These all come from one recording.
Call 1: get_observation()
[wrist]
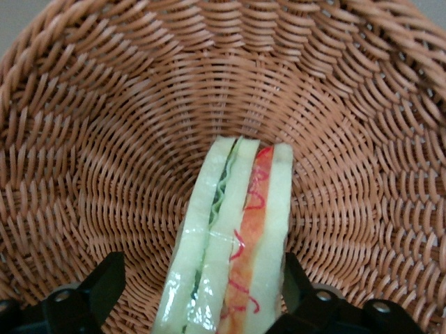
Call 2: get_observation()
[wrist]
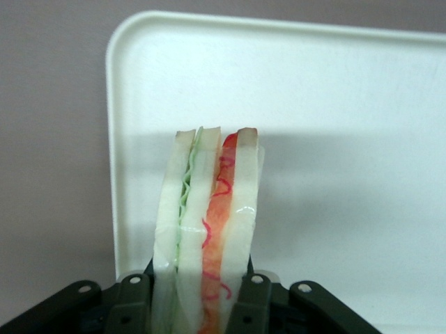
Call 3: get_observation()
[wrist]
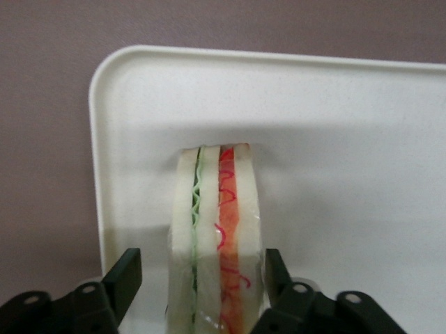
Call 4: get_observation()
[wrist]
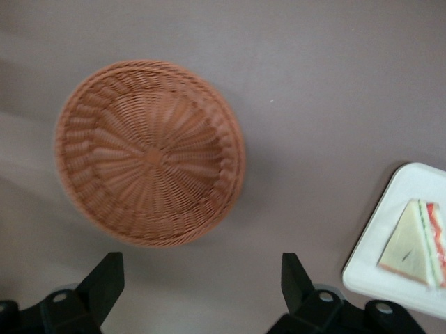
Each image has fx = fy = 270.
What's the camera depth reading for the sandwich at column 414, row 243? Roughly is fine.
50 cm
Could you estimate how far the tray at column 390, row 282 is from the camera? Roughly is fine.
52 cm
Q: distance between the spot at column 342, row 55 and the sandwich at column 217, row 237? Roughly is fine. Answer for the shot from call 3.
14 cm
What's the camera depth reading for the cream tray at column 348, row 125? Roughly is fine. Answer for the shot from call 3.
18 cm
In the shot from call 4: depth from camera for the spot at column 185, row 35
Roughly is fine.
41 cm
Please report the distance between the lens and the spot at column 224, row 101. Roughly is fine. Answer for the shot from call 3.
18 cm
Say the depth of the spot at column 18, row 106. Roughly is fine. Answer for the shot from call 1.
15 cm
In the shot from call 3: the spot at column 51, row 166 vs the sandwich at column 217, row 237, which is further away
The spot at column 51, row 166
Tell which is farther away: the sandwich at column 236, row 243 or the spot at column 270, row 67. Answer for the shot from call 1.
The spot at column 270, row 67
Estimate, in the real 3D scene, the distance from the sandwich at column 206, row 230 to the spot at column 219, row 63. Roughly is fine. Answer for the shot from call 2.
13 cm
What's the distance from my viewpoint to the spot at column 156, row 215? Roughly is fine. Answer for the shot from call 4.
48 cm
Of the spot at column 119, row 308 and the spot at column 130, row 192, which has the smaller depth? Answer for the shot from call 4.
The spot at column 130, row 192
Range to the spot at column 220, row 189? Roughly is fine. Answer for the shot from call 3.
16 cm
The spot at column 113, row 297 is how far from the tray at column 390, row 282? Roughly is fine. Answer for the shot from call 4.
56 cm
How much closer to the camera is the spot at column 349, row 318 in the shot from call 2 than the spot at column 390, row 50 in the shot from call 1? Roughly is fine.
4 cm
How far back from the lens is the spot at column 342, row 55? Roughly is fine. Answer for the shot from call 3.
17 cm
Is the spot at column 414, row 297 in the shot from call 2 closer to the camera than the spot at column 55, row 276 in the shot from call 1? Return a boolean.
False
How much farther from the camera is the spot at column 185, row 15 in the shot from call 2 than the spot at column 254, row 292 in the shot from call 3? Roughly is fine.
5 cm
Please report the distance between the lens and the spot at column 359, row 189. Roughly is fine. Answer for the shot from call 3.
20 cm
